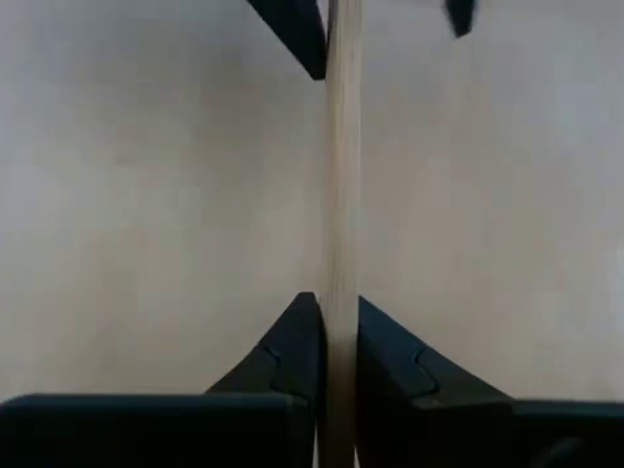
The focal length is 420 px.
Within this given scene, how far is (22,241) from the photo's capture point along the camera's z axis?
122 mm

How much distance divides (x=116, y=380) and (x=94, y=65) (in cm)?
9.9

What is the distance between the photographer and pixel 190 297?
0.12m

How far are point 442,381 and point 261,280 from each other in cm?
6.9

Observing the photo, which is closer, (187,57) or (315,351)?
(315,351)

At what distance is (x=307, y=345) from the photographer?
0.07m

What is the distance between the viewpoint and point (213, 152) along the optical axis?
0.424 ft

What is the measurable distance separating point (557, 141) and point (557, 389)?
7.4 cm

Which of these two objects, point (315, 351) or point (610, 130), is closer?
point (315, 351)

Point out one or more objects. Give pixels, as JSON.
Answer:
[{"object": "thin pale wooden handle", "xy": [342, 195]}]

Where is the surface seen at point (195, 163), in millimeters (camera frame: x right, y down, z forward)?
(-36, -22, 128)

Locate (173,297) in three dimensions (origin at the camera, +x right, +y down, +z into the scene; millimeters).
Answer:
(-41, 19, 121)

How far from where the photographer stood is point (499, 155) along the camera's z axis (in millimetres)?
133

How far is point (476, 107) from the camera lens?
135 millimetres

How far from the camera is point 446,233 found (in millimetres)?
128

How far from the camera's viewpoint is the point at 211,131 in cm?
13.0

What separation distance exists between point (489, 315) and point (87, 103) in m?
0.14
